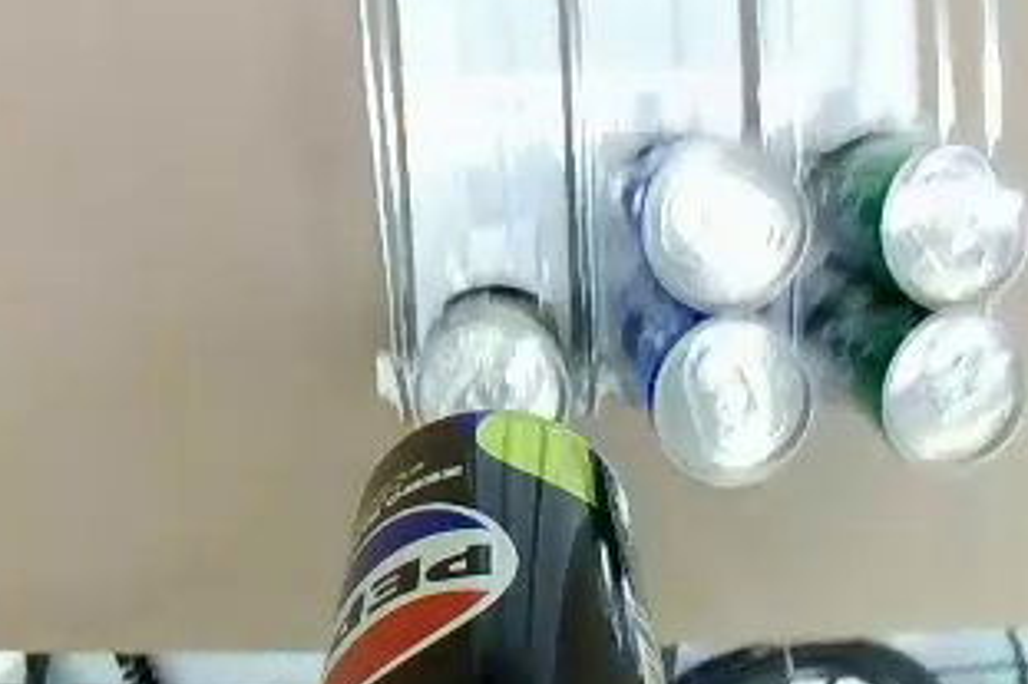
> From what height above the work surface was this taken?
49.8 cm
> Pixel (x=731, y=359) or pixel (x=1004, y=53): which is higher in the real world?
Pixel (x=731, y=359)
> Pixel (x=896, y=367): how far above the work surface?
14.4 cm
